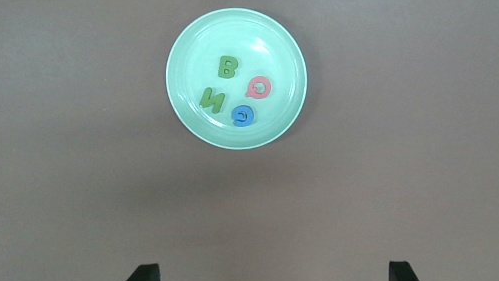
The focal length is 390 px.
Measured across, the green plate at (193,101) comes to 7.8 inches.
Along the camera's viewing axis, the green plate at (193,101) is 22.3 inches out.
